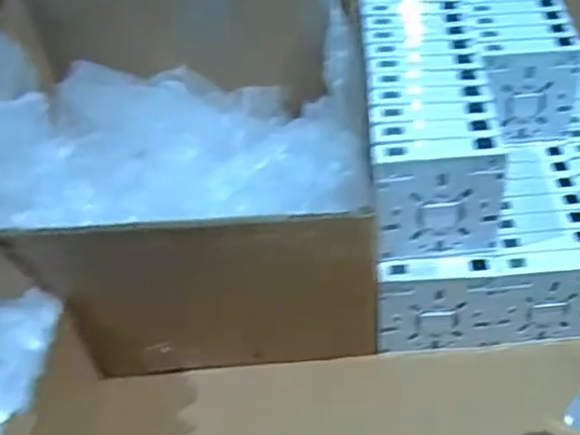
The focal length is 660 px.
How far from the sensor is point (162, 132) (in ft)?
2.024

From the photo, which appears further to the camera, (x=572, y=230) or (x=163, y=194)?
(x=163, y=194)

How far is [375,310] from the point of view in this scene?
480 mm

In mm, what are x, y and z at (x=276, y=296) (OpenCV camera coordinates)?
(-8, 57, 487)

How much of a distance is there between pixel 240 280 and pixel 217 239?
0.039 metres

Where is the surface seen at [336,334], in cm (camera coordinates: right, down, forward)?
(3.6, 8.9, 50.5)

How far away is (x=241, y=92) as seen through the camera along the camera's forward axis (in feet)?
2.289

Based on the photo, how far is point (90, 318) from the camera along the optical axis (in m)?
0.485

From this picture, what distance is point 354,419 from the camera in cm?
48.5

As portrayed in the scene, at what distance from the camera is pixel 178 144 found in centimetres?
62.1

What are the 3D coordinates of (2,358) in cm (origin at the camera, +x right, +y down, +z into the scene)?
(-15.9, 8.2, 42.0)

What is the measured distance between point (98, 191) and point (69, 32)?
0.854 ft

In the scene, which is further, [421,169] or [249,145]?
[249,145]

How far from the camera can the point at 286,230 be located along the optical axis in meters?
0.441

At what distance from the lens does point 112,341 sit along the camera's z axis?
50.0 centimetres

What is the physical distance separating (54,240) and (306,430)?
0.209 meters

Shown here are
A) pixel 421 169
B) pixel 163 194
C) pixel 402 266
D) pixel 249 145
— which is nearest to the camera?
pixel 421 169

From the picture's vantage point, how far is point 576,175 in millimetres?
524

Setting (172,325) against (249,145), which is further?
(249,145)

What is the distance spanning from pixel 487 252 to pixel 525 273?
3.2cm

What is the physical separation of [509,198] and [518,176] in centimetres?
2.9

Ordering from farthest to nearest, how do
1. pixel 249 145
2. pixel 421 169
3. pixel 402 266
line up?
pixel 249 145, pixel 402 266, pixel 421 169

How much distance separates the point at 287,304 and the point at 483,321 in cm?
14.7
